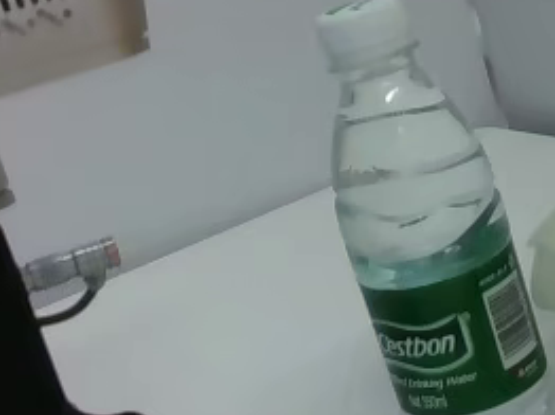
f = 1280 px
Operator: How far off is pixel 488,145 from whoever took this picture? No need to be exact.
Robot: 91 cm
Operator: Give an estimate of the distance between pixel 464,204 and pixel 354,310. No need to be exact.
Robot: 25 cm
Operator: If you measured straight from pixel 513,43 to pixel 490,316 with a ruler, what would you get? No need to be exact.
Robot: 51 cm
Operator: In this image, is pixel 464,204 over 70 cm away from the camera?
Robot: no
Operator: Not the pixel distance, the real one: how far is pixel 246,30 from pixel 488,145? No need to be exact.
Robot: 19 cm
